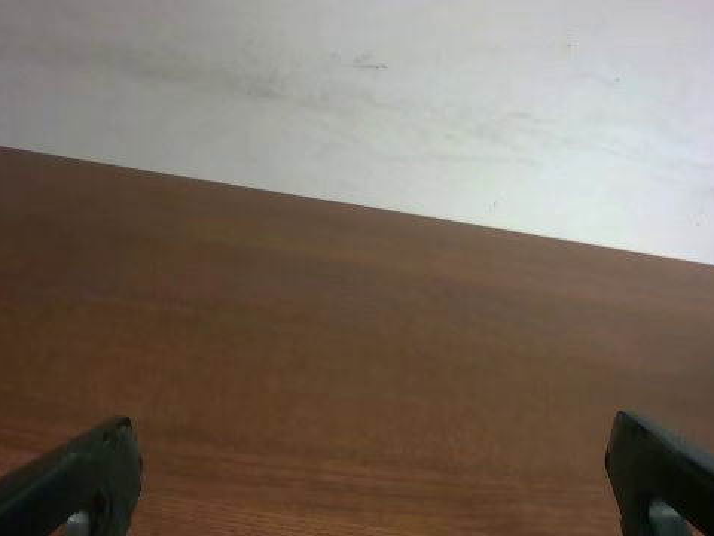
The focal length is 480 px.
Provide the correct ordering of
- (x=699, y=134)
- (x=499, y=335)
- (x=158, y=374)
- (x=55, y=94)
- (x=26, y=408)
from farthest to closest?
1. (x=55, y=94)
2. (x=699, y=134)
3. (x=499, y=335)
4. (x=158, y=374)
5. (x=26, y=408)

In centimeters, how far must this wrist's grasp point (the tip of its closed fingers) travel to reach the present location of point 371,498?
20.4

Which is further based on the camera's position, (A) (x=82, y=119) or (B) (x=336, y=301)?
(A) (x=82, y=119)

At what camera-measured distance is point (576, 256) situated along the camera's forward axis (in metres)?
0.59

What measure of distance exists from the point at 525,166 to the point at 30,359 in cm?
53.5

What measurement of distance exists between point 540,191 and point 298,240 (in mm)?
313

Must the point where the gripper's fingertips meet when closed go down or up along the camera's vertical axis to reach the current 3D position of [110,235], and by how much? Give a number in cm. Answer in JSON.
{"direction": "up", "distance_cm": 6.6}

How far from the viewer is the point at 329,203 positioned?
0.63m

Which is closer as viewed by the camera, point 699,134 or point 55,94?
point 699,134

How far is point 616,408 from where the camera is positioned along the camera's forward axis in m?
0.36

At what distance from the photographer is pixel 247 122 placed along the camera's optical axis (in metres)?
0.60

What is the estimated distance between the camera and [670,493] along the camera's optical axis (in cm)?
7.3

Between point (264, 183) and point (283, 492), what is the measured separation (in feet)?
1.45

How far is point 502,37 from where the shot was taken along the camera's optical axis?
524 mm

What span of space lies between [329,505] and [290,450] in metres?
0.04

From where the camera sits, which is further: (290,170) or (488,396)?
(290,170)

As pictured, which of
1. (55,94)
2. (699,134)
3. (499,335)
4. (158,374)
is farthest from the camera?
(55,94)

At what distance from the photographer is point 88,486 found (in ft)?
0.26

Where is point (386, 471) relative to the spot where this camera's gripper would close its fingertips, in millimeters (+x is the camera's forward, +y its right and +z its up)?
(196, 14, -89)

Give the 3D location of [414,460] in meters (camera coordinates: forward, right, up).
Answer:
(0.300, 0.036, -0.121)

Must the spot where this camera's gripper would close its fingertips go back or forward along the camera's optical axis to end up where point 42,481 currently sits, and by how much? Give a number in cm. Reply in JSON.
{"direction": "back", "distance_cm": 2.5}

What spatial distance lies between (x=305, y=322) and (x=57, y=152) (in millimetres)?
466

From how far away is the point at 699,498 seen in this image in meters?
0.07

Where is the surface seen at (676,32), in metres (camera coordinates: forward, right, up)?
(0.501, 0.345, 0.255)

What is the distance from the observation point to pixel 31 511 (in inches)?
2.68

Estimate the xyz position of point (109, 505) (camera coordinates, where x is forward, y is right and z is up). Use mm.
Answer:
(86, -44, -42)

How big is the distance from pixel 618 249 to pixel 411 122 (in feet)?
1.07
